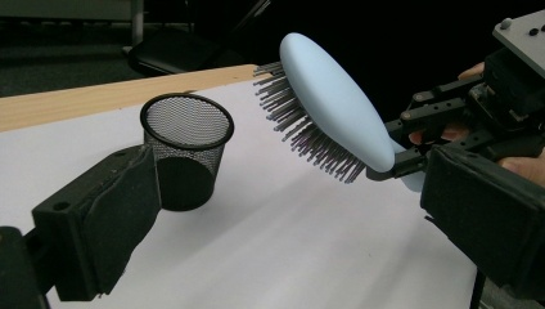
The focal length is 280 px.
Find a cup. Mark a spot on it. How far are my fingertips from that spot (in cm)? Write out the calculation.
Where the fingertips would meet: pixel (297, 159), depth ~ 11.2 cm
Cup: pixel (187, 151), depth ~ 24.9 cm
Ahead = object depth - fingertip depth = 24.9 - 11.2 = 13.7 cm
Right of the fingertips ~ -8.6 cm
Down from the fingertips ~ -0.5 cm
Total distance = sqrt(ahead**2 + right**2 + down**2) = sqrt(13.7**2 + (-8.6)**2 + (-0.5)**2) = 16.2 cm
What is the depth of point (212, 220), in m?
0.312
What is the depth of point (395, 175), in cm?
21.6
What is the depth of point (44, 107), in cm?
38.4
